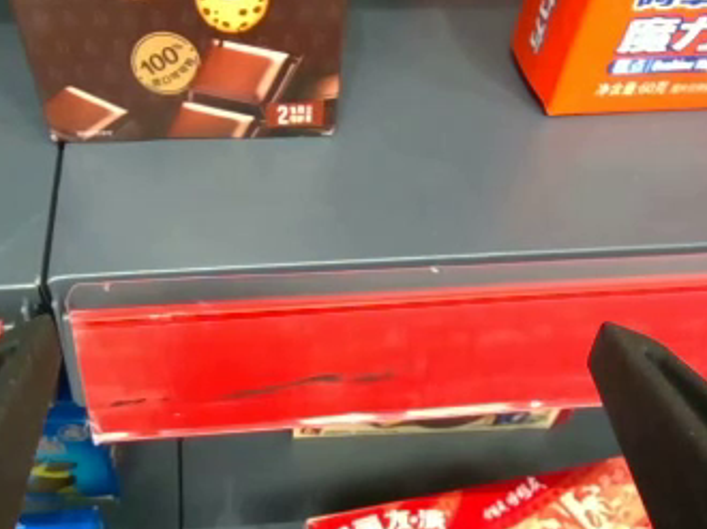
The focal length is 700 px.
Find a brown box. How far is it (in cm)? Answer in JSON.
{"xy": [170, 56], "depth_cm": 20.0}
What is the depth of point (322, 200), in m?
0.208
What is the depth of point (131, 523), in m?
0.569
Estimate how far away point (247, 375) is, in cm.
19.7
